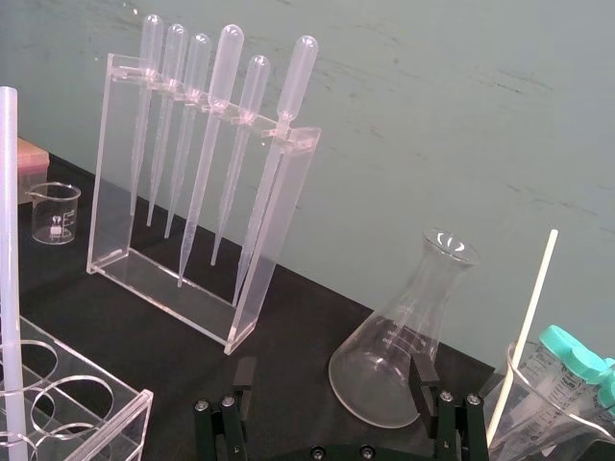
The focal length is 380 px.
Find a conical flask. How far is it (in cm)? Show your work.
Pixel: (370, 365)
Edge pixels: (361, 419), (435, 230)
Span in the image = √((435 - 361)² + (419 - 230)²) = 203 px
Real span ≈ 15.5 cm
Distance = focal length × real span / span in the image = 380 × 15.5 / 203 = 29.0 cm
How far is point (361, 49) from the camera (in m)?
0.593
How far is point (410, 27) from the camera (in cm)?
56.0
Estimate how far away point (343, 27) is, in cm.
59.1
